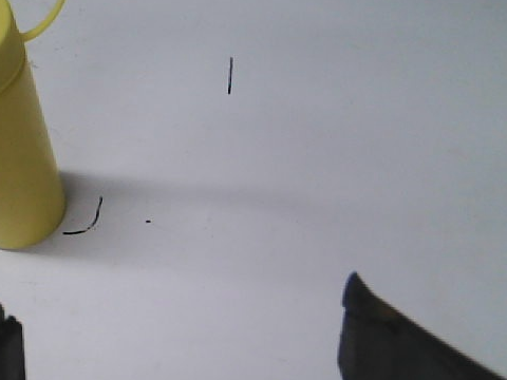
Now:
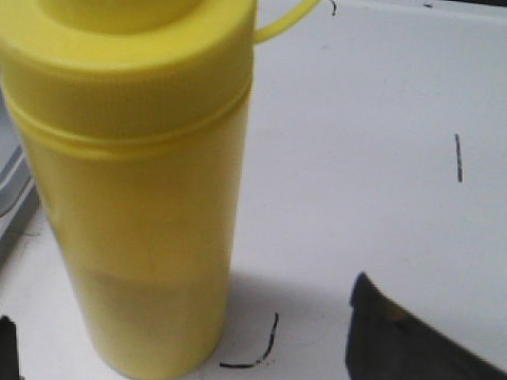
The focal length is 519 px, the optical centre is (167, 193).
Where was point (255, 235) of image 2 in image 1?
[86, 145]
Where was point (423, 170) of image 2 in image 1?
[205, 85]
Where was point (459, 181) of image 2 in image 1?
[229, 92]
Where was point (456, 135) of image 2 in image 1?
[231, 58]
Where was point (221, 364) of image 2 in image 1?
[64, 233]
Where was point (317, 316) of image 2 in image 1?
[127, 195]
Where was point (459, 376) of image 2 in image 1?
on the gripper
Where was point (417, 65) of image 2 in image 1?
[210, 0]
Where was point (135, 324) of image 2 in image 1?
out of view
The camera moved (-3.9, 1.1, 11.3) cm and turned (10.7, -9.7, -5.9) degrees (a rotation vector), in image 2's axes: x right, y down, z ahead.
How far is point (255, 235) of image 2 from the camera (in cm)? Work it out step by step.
Same point in image 1: (86, 145)
Lens distortion: small
Without the rotation = (86, 145) rotated by (-10.7, 9.7, 5.9) degrees = (175, 239)
Shift in x = 175 - 255 = -80 px
Pixels from centre = 175 - 167 = 8 px
Depth = (focal length * move right - pixels from centre * move ahead) / shift = (519 * (-3.9) - 8 * 11.3) / (-80) = (-2024.1 - 90.4) / (-80) = -2114.5 / (-80) = 26.4 cm
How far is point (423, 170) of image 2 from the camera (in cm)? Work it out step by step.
Same point in image 1: (205, 85)
Lens distortion: small
Without the rotation = (205, 85) rotated by (-10.7, 9.7, 5.9) degrees = (300, 191)
Shift in x = 300 - 423 = -123 px
Pixels from centre = 300 - 167 = 133 px
Depth = (focal length * move right - pixels from centre * move ahead) / shift = (519 * (-3.9) - 133 * 11.3) / (-123) = (-2024.1 - 1502.9) / (-123) = -3527 / (-123) = 28.7 cm
